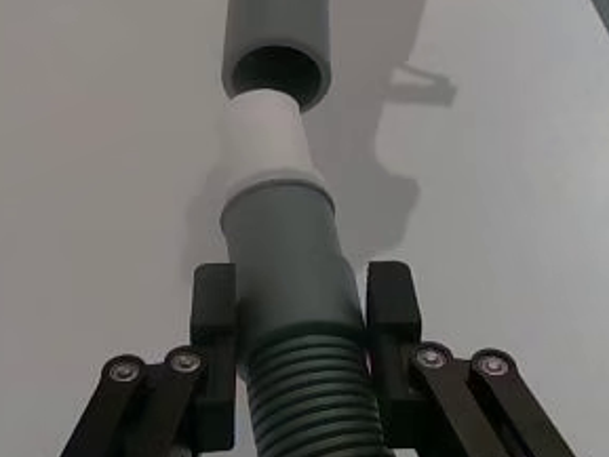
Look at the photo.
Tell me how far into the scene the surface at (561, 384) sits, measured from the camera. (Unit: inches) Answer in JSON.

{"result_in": 11.0}

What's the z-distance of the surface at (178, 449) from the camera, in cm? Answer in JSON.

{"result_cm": 14.3}

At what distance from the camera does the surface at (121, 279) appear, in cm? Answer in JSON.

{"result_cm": 32.6}

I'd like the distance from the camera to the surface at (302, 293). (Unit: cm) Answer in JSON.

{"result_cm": 16.7}

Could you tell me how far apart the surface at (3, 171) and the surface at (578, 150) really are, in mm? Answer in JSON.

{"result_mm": 243}

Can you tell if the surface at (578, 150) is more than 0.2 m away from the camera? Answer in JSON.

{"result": true}

